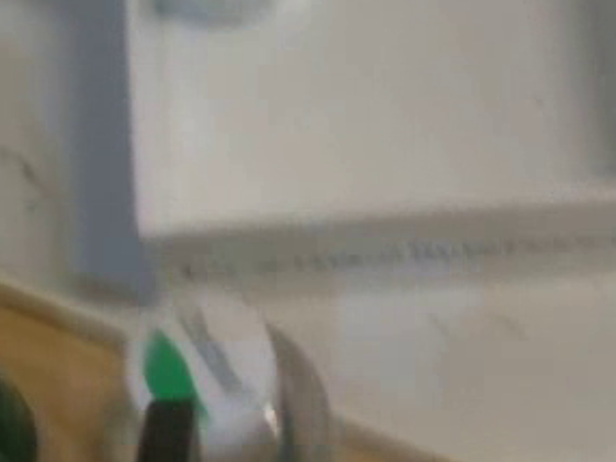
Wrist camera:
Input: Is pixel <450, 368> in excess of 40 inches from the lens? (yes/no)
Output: No.
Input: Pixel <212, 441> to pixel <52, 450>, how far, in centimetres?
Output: Around 19.4 centimetres.
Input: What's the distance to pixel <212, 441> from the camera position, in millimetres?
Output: Around 279 millimetres.
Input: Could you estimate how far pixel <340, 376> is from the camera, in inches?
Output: Around 18.4 inches.
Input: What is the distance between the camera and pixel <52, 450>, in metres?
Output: Around 0.458 metres.
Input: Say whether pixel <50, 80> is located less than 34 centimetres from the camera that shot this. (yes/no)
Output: No.
